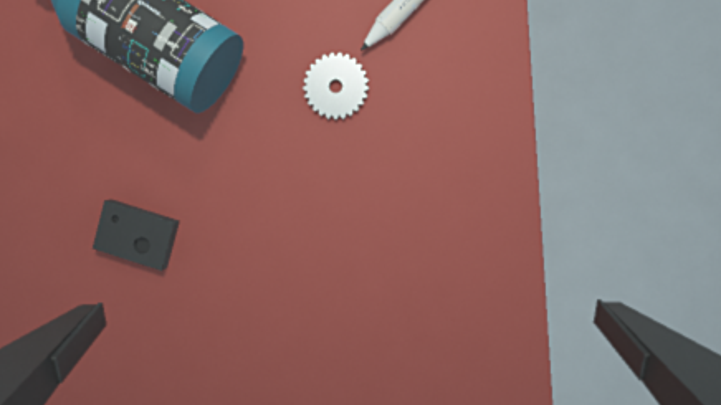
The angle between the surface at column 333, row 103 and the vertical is 90°.
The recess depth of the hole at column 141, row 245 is 0.006 meters.
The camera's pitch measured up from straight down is 7°.
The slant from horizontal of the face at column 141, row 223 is 1°.
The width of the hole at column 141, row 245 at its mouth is 0.015 meters.
